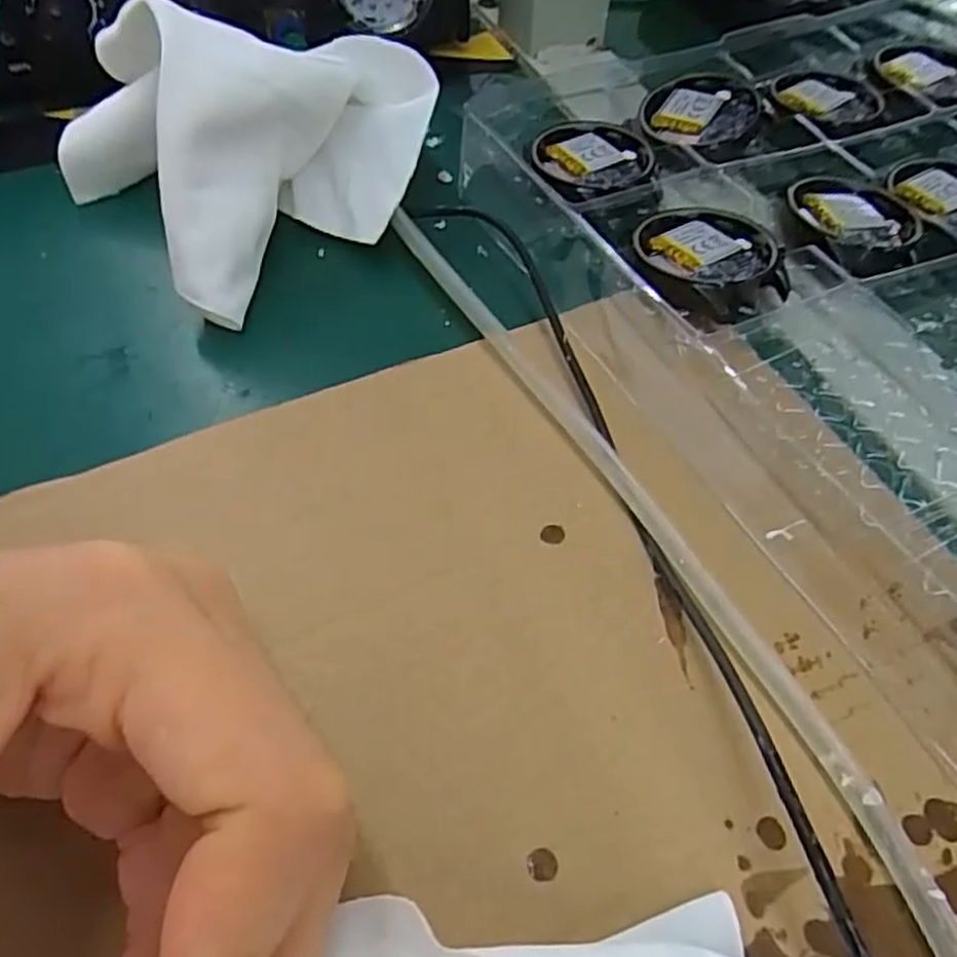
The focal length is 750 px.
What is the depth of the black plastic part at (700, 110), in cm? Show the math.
Endpoints: (640, 110), (761, 110)
Real size ≈ 4.7 cm
Size in the image = 761 - 640 = 121 px
Distance = focal length · real size / size in the image = 750 · 4.7 / 121 = 29.1 cm
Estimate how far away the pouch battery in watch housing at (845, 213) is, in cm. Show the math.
Endpoints: (786, 197), (922, 234)
Real size ≈ 4.9 cm
Size in the image = √((922 - 786)² + (234 - 197)²) = 141 px
Distance = focal length · real size / size in the image = 750 · 4.9 / 141 = 26.1 cm
